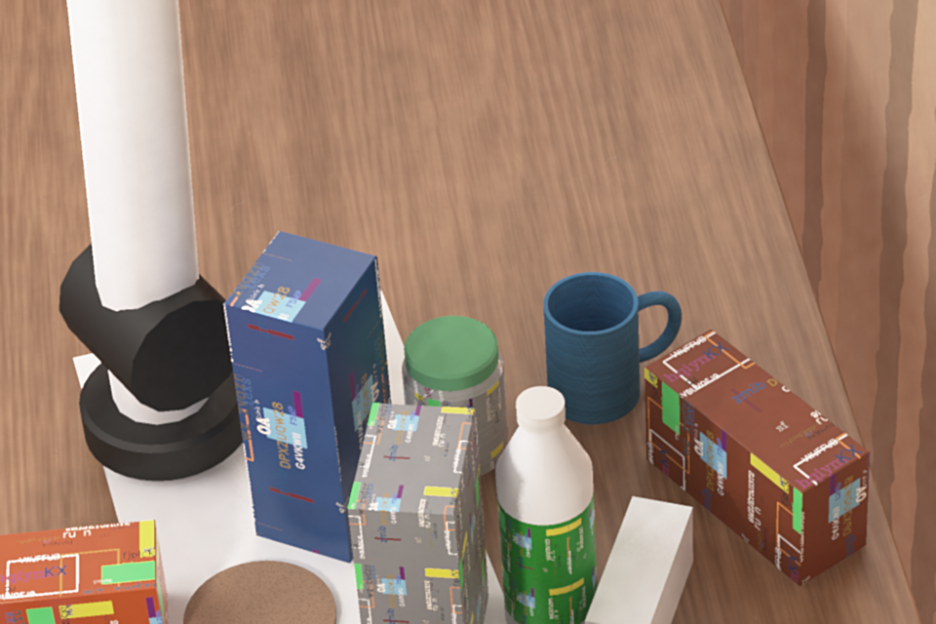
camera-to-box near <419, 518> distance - 1.93 m.
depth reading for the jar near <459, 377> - 2.12 m.
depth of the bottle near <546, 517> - 1.99 m.
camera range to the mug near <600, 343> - 2.17 m.
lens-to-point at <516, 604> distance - 2.05 m.
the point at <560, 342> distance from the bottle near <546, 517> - 0.22 m.
